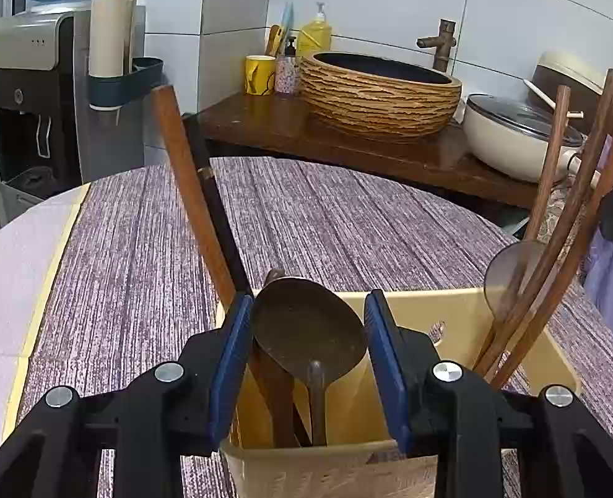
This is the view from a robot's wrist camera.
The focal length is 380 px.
What distance is the surface at (600, 362) from the camera at? Answer in mm. Just the number.
Answer: 318
What distance is the surface at (540, 144) from the camera at? Answer in mm. Just the number.
Answer: 603
I'm trying to figure out if the surface at (394, 75) or the surface at (408, 161) is closer to the camera. Which?
Answer: surface at (408, 161)
please estimate depth for the surface at (272, 82)
Answer in mm. Just the number.
Answer: 988
I want to know how far the surface at (374, 307) is from the camera. Answer in mm. Just the number.
Answer: 114
What distance separates the surface at (167, 331) from the camera? Answer in mm. Just the number.
Answer: 314
Roughly how far is the surface at (540, 144) from the surface at (167, 331) in the actual scene? Answer in mm. Just the number.
Answer: 687
Please give distance of the surface at (374, 307) from the surface at (272, 82). Answer in mm. Just the number.
Answer: 1004
